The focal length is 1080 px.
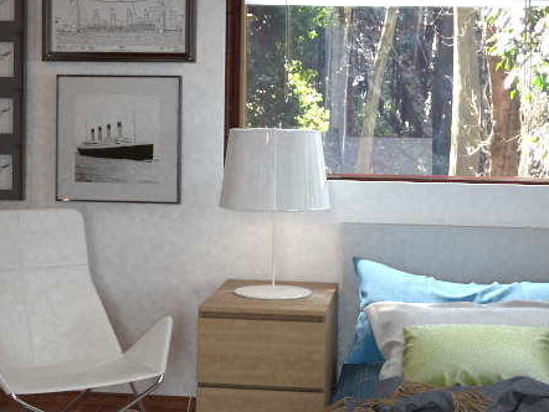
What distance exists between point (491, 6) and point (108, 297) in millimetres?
1894

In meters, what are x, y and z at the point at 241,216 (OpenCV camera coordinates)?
(-0.13, 0.04, 4.25)

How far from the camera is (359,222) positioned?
4.20 meters

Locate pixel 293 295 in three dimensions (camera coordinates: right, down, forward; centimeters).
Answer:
(7, 31, 384)

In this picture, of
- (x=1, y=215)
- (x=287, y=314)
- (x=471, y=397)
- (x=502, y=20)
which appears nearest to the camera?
(x=471, y=397)

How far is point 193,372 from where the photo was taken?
4.33m

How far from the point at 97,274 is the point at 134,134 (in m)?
0.58

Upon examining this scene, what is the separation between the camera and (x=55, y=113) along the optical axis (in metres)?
4.31

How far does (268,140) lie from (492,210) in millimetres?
964

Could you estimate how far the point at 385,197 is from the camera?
4177 millimetres

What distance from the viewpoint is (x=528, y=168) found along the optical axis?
4236mm

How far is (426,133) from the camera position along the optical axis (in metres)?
4.27

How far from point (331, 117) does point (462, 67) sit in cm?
55

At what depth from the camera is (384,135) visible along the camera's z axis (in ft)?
14.1

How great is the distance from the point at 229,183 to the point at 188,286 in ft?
2.15

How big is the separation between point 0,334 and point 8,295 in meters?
0.14

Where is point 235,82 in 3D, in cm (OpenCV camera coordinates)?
(-16, -50, 434)

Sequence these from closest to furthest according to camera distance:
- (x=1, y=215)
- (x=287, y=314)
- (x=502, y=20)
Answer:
(x=287, y=314) < (x=1, y=215) < (x=502, y=20)

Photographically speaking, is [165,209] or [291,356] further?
[165,209]

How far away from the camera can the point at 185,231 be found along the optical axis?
4286mm

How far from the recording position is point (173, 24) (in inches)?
165

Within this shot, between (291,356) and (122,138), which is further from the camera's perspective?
(122,138)

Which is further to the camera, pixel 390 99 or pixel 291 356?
pixel 390 99
